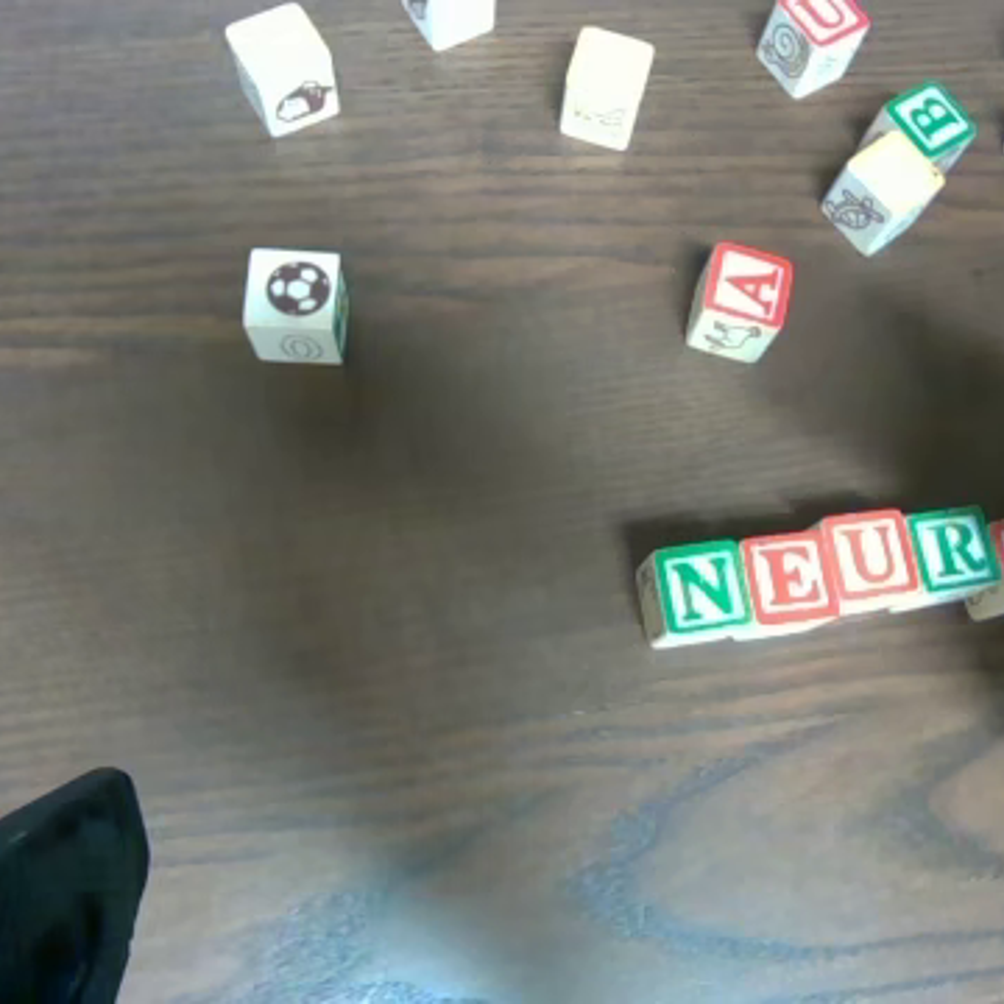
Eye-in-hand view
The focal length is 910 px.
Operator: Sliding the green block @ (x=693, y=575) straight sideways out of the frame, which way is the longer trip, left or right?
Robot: left
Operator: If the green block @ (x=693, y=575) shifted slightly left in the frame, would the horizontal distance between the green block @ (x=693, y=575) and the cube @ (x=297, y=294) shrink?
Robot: yes
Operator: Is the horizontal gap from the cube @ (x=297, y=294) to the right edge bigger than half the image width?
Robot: yes
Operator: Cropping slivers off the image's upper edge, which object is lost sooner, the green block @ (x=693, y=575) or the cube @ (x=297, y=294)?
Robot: the cube
